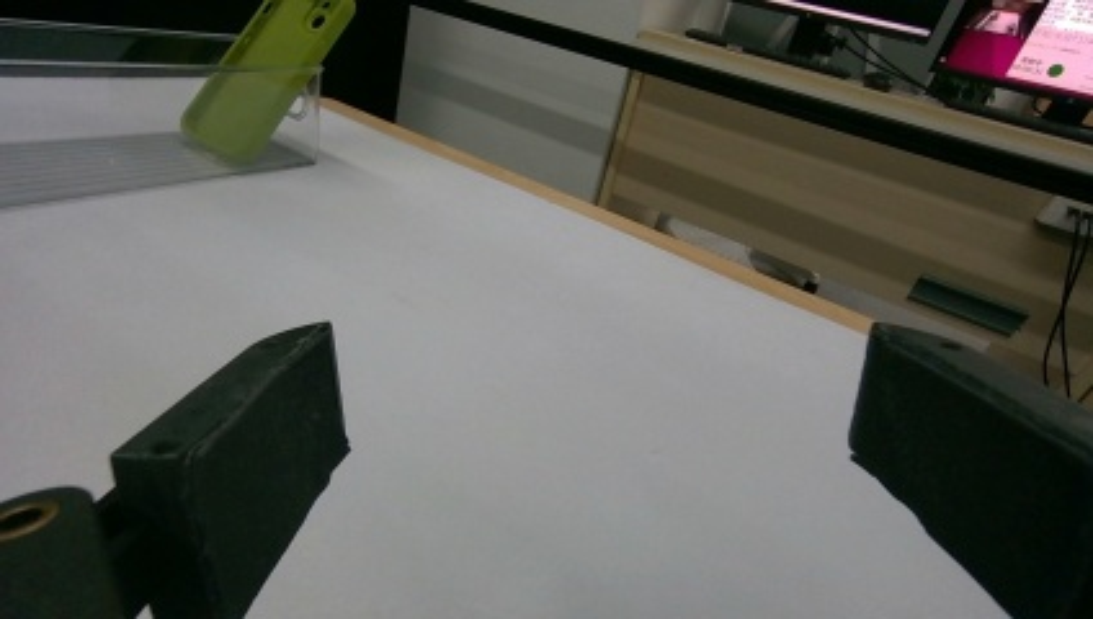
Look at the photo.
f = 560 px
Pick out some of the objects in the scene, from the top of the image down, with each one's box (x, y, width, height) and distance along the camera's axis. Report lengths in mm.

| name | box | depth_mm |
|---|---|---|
| green phone case | [180, 0, 176, 162] | 371 |
| clear plastic tray | [0, 21, 320, 185] | 302 |

